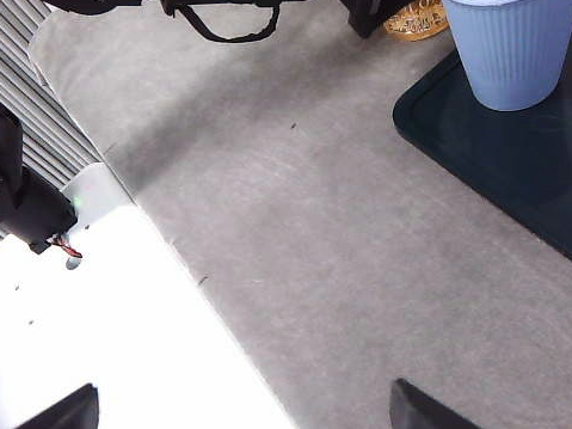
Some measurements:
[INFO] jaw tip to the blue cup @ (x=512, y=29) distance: 29.0 centimetres
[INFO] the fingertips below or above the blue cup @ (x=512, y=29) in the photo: below
